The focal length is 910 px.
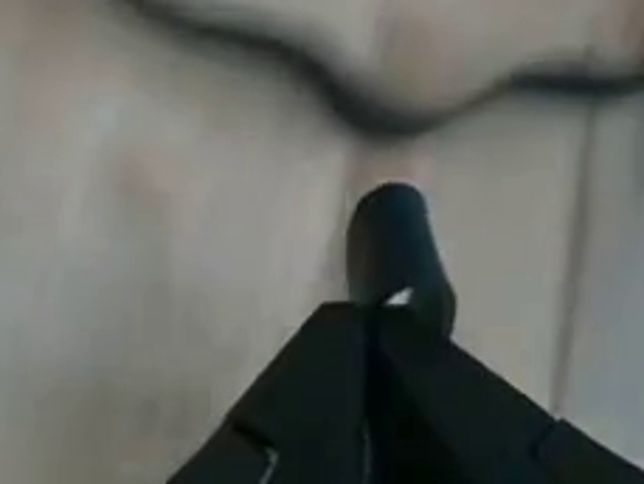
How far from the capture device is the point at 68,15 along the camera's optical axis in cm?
14.6

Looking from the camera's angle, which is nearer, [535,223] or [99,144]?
[99,144]

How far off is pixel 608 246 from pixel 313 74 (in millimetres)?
63

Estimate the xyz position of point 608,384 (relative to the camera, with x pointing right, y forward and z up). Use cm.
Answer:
(5.0, 16.4, -2.5)

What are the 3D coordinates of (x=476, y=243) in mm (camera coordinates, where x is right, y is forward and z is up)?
(27, 161, 0)

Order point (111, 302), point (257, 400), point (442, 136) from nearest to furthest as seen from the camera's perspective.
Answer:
point (257, 400)
point (111, 302)
point (442, 136)

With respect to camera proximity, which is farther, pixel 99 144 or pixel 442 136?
pixel 442 136

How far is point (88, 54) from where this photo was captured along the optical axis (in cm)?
14.6

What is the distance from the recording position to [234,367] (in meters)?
0.14

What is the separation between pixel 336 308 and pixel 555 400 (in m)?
0.07

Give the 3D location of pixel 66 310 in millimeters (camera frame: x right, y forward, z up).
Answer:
(-38, 136, -10)

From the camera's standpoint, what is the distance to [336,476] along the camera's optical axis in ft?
0.22

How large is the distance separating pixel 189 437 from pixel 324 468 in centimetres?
7.4

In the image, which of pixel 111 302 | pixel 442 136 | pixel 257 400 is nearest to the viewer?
pixel 257 400

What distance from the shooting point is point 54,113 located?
14.2 cm

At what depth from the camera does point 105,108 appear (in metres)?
0.14

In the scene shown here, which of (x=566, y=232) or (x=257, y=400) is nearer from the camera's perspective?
(x=257, y=400)

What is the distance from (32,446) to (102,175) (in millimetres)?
42

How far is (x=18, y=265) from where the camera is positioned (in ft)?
0.44

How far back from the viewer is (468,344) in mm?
156

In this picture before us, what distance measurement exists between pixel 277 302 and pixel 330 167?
0.03 meters

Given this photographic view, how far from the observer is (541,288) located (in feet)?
0.54
